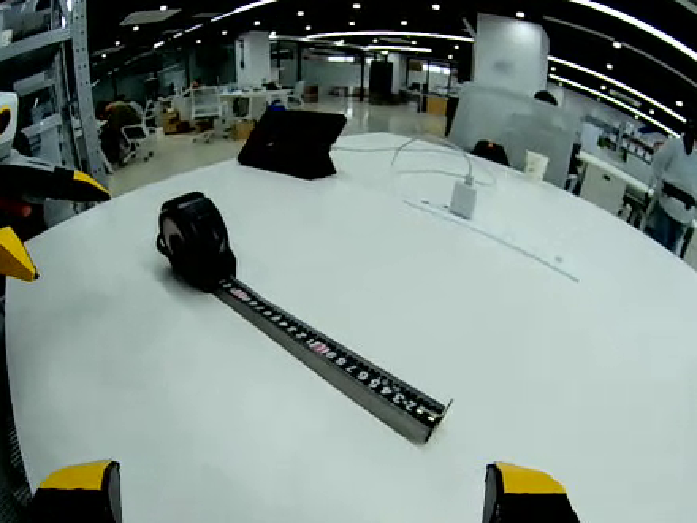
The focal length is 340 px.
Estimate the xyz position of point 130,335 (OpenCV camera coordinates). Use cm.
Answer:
(-18.9, 6.1, 24.4)

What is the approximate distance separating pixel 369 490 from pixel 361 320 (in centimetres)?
14.9

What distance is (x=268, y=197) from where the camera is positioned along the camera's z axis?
0.519 m

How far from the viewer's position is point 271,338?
0.851 ft

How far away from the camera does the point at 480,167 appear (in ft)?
2.776

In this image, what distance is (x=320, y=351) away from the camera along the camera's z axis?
9.38 inches

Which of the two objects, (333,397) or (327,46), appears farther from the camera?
(327,46)

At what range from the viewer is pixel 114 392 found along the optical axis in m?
0.191

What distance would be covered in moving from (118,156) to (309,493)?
177.70 inches

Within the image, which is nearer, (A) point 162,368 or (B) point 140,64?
(A) point 162,368

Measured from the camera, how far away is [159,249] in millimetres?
361

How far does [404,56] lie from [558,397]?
646.6cm

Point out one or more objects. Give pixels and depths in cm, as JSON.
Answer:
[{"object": "blade", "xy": [331, 355], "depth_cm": 23.5}]

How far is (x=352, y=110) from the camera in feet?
15.473

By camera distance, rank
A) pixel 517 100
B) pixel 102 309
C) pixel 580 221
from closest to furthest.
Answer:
pixel 102 309 → pixel 580 221 → pixel 517 100

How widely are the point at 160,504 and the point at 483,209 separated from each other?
592 mm

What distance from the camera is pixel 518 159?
101.7cm

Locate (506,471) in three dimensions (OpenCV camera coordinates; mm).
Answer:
(56, 67, 88)
